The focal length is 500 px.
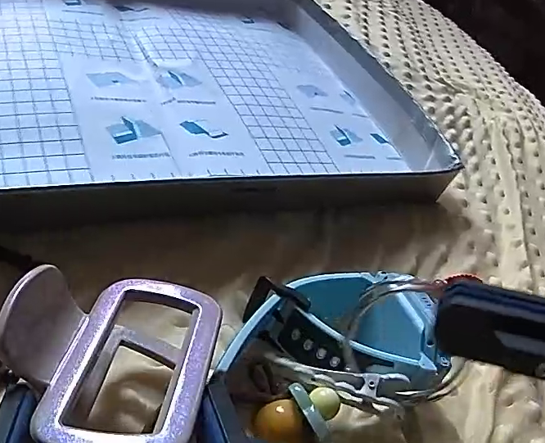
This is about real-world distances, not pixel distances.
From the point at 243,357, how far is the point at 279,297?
1.00 inches

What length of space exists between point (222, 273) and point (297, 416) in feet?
0.23

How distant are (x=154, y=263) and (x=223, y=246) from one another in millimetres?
34

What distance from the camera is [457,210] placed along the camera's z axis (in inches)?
12.58

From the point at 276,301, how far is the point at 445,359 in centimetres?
7.0

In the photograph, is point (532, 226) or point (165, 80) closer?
point (165, 80)

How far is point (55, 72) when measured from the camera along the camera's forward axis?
25.3cm

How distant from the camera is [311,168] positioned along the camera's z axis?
291mm

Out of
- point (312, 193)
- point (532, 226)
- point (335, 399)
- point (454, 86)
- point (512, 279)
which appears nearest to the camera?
point (335, 399)

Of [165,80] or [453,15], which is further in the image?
[453,15]

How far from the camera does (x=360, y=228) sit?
265 mm

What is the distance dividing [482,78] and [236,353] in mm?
536

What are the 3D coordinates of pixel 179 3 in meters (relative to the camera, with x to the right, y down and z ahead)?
(-0.065, -0.178, 0.380)

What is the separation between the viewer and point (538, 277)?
1.024ft

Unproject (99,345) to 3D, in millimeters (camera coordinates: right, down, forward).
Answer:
(-43, 32, 119)

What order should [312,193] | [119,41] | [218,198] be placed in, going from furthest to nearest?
[119,41] > [312,193] > [218,198]

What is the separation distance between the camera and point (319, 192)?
241mm

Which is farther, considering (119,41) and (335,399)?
(119,41)

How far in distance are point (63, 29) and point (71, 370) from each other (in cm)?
25.3

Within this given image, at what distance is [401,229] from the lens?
0.913 feet

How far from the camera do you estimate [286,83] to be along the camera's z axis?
34.7 centimetres

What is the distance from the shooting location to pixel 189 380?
0.369 ft

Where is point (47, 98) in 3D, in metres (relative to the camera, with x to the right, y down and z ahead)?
(-0.112, -0.066, 0.236)
